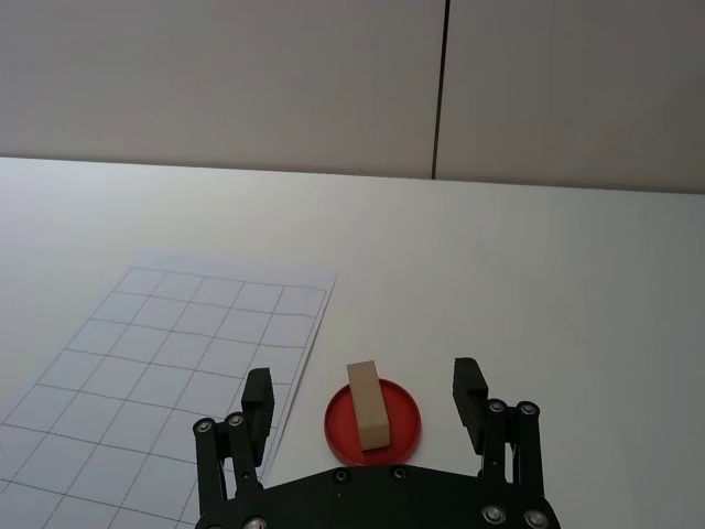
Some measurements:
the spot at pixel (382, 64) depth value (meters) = 0.427
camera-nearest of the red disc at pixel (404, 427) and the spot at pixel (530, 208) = red disc at pixel (404, 427)
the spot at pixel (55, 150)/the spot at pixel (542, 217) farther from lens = spot at pixel (55, 150)
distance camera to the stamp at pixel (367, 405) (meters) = 0.266
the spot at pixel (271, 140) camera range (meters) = 0.508
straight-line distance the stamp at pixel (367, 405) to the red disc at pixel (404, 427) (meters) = 0.039
